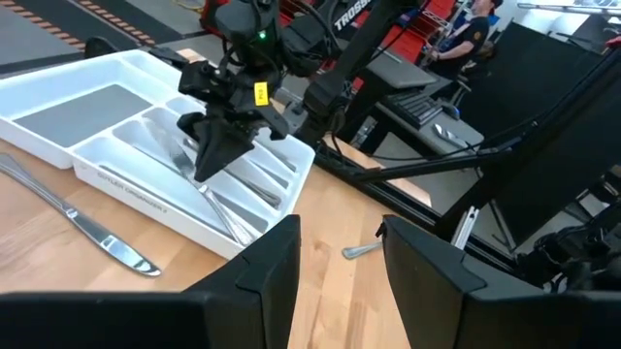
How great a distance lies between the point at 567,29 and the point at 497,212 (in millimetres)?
2537

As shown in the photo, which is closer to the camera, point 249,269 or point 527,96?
point 249,269

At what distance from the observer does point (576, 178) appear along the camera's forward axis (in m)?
2.424

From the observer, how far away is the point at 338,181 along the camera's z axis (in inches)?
26.36

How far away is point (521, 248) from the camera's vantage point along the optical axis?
2.776 meters

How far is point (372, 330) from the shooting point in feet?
1.401

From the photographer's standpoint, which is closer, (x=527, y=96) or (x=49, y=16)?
(x=49, y=16)

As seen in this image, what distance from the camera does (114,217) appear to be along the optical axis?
368 millimetres

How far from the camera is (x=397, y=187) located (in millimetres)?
736

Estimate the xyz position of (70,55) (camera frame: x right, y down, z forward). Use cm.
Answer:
(-148.5, -74.6, 190.4)

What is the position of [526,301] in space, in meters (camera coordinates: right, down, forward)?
(0.031, 0.018, 0.045)

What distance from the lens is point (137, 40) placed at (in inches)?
94.35

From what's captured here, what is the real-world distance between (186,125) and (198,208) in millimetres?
120

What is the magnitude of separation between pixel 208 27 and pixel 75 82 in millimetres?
3125

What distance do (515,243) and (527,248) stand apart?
113 millimetres

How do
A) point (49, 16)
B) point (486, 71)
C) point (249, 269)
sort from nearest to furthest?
point (249, 269)
point (49, 16)
point (486, 71)

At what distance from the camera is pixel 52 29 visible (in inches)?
79.31
